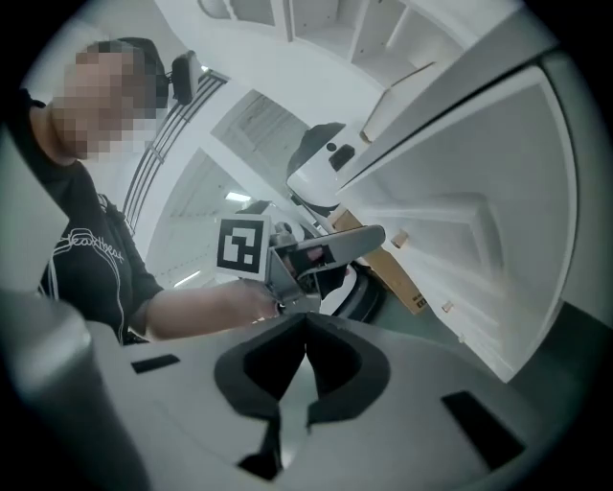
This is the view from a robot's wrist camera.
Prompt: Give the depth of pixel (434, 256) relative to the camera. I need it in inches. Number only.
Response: 6.4

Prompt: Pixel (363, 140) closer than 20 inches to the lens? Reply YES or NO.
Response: YES

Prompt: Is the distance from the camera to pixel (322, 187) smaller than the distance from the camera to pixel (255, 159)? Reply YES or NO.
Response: YES

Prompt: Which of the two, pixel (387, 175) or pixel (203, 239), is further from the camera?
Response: pixel (203, 239)

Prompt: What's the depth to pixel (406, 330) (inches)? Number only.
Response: 22.6

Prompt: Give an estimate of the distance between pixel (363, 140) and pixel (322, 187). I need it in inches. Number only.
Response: 18.3

